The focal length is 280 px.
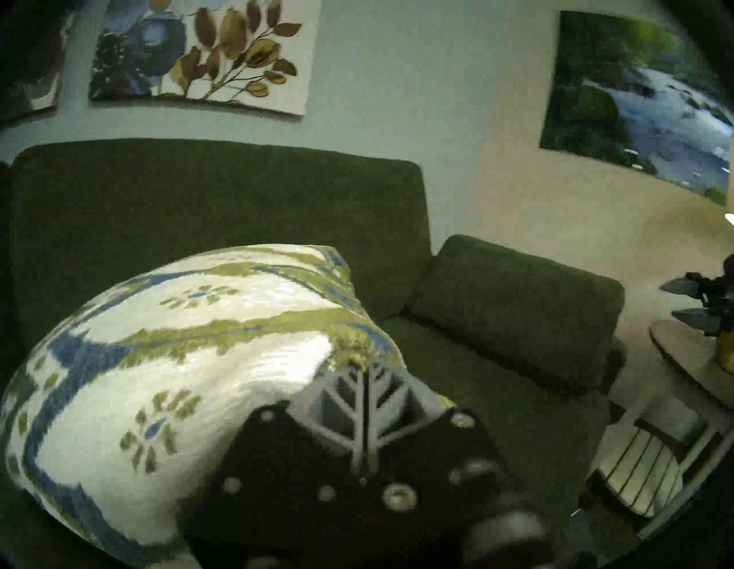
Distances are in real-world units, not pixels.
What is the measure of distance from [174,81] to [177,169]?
39.2 centimetres

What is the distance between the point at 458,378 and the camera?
1.846 ft

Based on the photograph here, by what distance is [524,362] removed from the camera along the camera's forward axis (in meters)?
0.565

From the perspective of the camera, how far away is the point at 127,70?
0.487m

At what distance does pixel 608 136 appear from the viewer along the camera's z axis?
109.9 centimetres

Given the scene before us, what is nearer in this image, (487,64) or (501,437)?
(501,437)

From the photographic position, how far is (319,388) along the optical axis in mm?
97

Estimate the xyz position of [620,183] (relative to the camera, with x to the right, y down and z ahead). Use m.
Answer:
(1.212, -0.491, 1.112)

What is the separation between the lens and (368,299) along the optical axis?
0.706m

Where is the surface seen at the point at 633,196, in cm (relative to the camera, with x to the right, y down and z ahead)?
(125.5, -42.3, 107.6)

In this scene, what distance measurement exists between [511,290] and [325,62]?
2.983 feet

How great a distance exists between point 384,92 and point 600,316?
105.1 cm

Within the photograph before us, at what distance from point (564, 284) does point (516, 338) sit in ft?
0.543

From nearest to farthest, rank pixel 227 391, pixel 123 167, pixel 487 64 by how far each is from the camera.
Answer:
1. pixel 227 391
2. pixel 123 167
3. pixel 487 64

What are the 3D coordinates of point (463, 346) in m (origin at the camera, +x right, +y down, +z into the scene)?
(0.240, 0.148, 0.676)

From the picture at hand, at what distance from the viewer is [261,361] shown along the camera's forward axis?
99 mm

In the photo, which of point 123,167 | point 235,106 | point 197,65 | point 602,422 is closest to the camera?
point 123,167

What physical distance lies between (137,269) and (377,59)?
42.08 inches

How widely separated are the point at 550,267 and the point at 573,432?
361mm

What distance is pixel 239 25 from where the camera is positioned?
60.0cm

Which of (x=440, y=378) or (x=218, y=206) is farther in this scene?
(x=440, y=378)

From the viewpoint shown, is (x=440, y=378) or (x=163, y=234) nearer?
(x=163, y=234)

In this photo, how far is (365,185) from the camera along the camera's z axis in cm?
68.5
